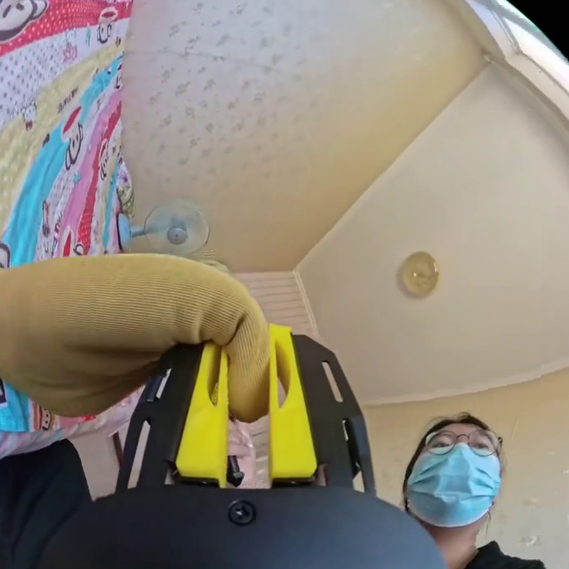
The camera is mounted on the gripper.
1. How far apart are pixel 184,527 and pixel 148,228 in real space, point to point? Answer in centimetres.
Looks like 194.9 centimetres.
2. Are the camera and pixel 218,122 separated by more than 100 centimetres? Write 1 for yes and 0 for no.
1
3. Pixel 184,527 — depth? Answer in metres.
Pixel 184,527 sits about 0.030 metres away.
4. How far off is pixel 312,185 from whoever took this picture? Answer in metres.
Approximately 2.325 metres.
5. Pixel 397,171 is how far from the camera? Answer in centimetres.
Depth: 222.3 centimetres.
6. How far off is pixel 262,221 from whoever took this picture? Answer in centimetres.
About 263.0 centimetres.
